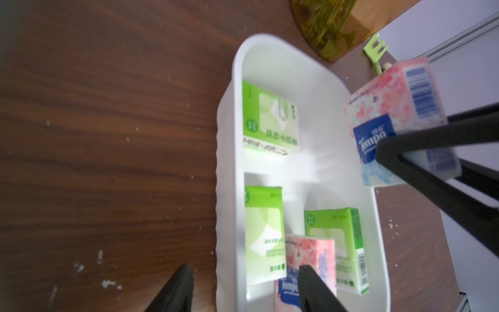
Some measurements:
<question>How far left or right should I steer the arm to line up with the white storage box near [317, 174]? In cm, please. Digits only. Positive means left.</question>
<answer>-9.0</answer>
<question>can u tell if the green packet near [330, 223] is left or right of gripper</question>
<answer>right</answer>
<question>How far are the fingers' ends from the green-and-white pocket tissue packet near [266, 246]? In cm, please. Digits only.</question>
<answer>5.1</answer>
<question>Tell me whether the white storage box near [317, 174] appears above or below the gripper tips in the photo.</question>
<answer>above</answer>
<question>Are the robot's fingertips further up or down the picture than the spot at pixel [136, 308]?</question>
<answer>up</answer>
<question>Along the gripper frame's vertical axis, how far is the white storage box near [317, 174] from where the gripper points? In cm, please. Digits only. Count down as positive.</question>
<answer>2.2</answer>
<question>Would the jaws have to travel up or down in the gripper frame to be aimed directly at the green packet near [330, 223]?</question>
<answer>down</answer>
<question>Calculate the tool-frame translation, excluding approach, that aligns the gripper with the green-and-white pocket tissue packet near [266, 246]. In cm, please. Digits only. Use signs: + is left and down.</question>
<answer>(-1.3, 3.0)</answer>
